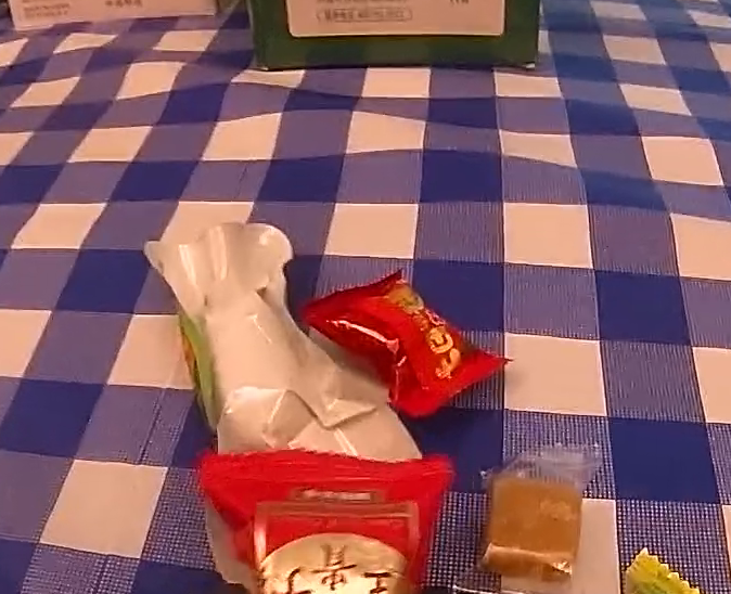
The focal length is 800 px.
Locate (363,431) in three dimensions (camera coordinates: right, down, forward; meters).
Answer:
(0.000, 0.030, 0.178)

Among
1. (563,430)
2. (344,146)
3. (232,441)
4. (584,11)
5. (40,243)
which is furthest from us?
(584,11)

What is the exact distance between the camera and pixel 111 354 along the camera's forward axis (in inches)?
8.96

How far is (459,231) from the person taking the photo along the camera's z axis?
0.848 feet

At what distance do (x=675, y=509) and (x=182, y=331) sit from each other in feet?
0.446

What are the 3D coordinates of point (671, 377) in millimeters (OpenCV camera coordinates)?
(85, 21, 213)

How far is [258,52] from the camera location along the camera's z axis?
35.3 cm

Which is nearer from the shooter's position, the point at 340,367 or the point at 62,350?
the point at 340,367

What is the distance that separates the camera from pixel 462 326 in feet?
0.752

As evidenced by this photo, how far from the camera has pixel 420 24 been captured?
0.339m

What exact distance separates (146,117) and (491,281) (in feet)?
0.561

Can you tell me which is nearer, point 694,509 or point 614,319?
point 694,509

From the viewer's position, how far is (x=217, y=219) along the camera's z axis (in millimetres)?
270

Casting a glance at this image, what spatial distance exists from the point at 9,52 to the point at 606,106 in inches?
12.24

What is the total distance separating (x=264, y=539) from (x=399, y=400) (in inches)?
2.94

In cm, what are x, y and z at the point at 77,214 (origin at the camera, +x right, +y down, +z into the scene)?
(-10.3, -3.2, 27.9)

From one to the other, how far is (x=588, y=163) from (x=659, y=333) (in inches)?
3.39

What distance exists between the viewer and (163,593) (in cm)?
17.0

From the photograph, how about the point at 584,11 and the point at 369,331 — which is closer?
the point at 369,331

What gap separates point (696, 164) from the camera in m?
0.286

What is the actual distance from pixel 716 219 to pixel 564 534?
0.145 metres

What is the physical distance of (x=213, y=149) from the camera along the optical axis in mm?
306

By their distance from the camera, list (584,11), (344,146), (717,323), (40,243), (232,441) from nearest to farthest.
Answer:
(232,441), (717,323), (40,243), (344,146), (584,11)
